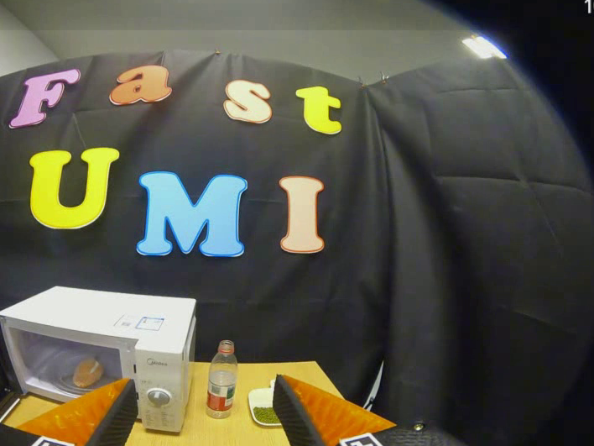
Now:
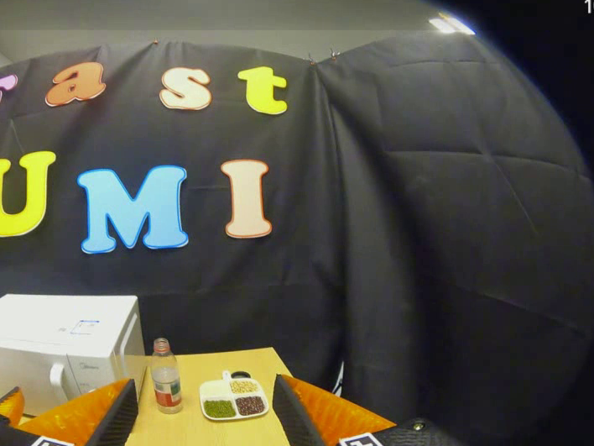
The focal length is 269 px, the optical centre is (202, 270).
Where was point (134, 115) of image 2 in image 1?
[198, 122]
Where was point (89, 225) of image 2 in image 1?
[147, 226]
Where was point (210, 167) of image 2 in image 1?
[269, 180]
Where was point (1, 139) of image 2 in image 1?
[62, 131]
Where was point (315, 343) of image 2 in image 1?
[354, 359]
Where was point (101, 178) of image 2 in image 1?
[163, 181]
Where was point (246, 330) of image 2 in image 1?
[291, 343]
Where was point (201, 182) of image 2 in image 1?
[260, 195]
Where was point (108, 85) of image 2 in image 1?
[174, 90]
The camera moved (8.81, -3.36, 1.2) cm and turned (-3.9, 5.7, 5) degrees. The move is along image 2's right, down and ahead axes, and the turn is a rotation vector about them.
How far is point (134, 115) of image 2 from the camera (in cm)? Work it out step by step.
Same point in image 1: (198, 122)
Lens distortion: too large to triangulate
Estimated depth ≈ 73.7 cm
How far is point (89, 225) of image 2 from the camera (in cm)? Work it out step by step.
Same point in image 1: (147, 226)
Lens distortion: too large to triangulate
Estimated depth ≈ 78.9 cm
